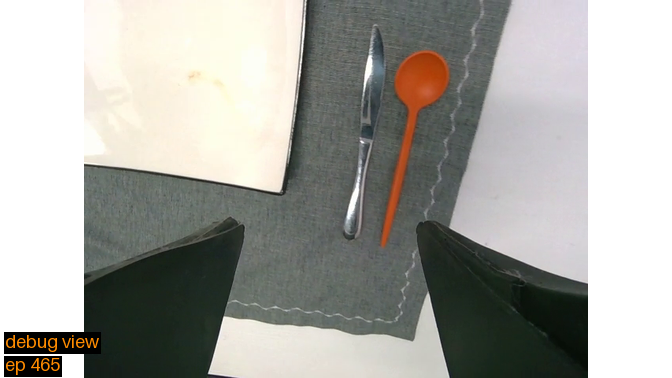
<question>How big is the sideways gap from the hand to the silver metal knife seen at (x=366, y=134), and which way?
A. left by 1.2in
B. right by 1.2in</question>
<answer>B</answer>
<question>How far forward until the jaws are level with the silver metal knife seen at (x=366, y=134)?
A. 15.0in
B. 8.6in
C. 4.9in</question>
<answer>C</answer>
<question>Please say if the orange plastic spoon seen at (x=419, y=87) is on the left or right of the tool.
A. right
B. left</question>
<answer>A</answer>
